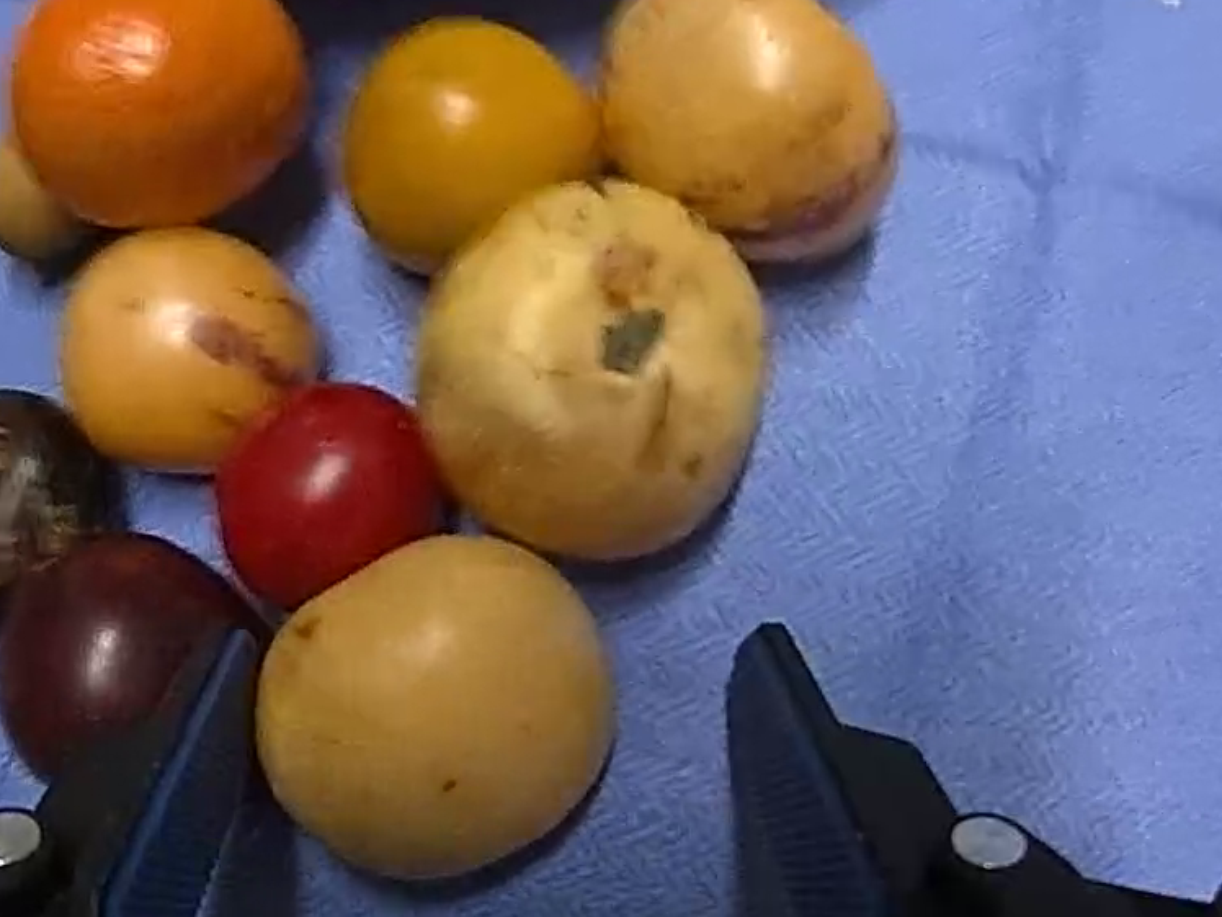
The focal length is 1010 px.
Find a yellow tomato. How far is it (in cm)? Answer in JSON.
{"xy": [468, 115], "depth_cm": 13.3}
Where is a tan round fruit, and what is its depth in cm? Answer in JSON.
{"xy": [430, 705], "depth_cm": 10.6}
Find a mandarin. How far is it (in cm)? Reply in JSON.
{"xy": [159, 77], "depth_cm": 13.2}
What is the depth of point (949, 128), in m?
0.152
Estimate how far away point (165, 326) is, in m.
0.138
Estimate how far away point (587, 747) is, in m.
0.117
